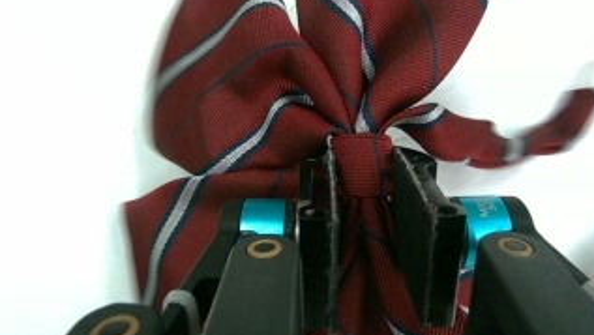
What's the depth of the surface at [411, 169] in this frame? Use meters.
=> 0.093 meters
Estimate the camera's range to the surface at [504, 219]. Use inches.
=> 3.1 inches
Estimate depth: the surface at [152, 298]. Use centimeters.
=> 12.7 centimeters
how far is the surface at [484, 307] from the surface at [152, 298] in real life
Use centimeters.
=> 9.7 centimeters
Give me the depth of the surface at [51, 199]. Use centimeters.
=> 15.4 centimeters
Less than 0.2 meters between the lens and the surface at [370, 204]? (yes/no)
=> yes
